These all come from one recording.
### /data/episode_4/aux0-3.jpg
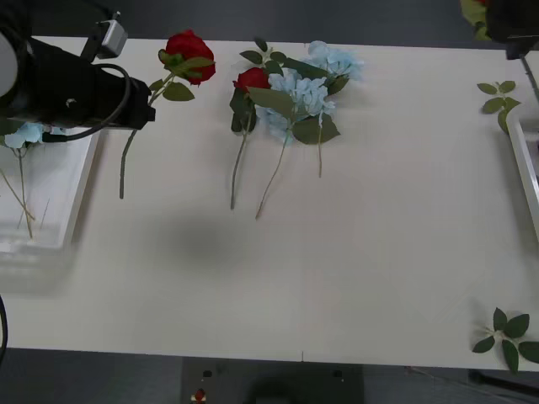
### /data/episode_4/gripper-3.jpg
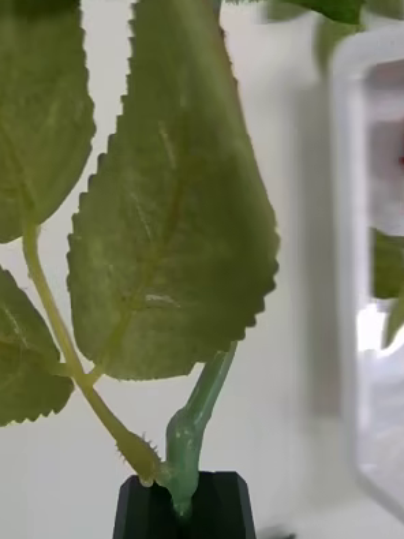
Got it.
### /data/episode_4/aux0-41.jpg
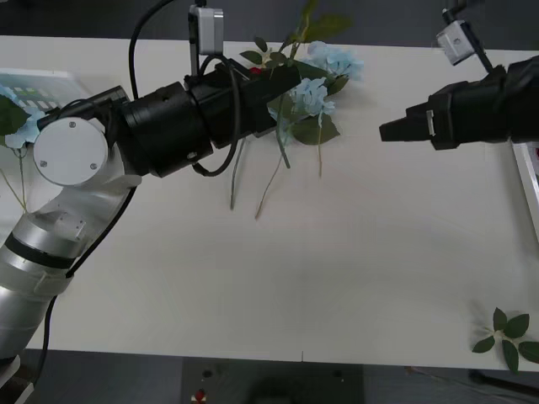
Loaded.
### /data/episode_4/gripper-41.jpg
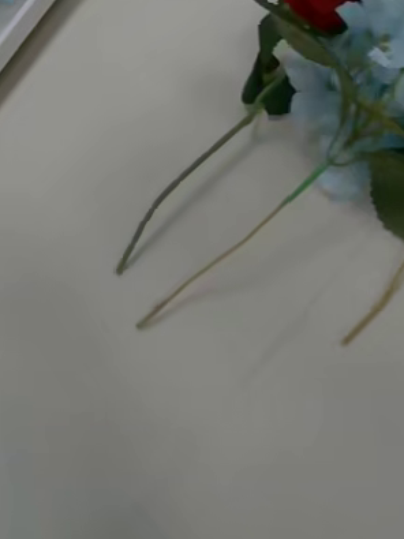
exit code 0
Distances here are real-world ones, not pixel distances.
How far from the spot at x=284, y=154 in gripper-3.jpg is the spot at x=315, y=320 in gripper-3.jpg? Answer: 0.138 m
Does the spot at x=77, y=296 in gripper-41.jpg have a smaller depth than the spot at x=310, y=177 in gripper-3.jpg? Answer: no
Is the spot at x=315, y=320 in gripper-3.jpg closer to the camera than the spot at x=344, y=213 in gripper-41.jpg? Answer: no
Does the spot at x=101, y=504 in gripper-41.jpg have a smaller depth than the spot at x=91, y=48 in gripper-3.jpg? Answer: no
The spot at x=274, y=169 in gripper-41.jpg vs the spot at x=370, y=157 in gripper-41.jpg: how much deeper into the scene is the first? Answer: 0.073 m
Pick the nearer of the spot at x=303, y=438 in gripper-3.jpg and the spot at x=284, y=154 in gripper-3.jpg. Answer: the spot at x=284, y=154 in gripper-3.jpg
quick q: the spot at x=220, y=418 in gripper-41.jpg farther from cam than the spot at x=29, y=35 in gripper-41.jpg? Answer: no
